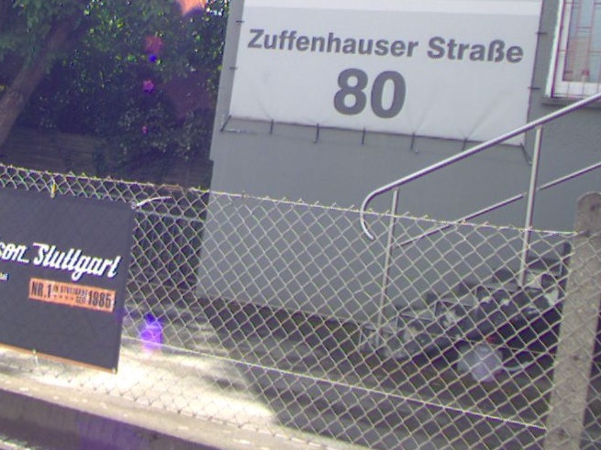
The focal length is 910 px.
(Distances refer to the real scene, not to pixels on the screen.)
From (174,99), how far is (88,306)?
13.7m

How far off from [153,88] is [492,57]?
31.3ft

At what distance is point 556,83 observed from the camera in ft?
28.9

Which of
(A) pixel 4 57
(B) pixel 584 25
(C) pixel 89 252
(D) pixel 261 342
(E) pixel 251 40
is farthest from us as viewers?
(A) pixel 4 57

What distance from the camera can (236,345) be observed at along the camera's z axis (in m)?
7.37

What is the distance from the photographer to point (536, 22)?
8.88 meters

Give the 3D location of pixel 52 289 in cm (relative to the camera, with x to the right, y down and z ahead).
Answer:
(-123, 31, 439)

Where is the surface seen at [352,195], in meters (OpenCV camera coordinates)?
(0.49, -0.29, 9.39)

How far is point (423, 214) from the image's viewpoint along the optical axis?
9.16 meters

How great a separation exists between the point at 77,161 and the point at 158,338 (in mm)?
10229

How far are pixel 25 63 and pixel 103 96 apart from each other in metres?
2.38

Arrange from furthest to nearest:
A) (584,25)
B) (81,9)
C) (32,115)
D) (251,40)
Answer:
(32,115), (81,9), (251,40), (584,25)

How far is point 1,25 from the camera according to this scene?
1554cm

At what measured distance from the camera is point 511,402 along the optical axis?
6816mm

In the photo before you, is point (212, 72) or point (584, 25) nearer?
point (584, 25)

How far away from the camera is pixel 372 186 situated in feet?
30.6

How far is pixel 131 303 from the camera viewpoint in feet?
14.2

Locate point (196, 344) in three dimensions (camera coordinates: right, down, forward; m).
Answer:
(-0.84, 0.92, 7.25)

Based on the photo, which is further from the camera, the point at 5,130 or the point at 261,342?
the point at 5,130

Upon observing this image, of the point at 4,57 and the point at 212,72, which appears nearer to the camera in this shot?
the point at 4,57

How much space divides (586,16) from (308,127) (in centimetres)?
277

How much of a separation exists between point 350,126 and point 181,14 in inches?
238

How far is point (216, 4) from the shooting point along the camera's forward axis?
553 inches
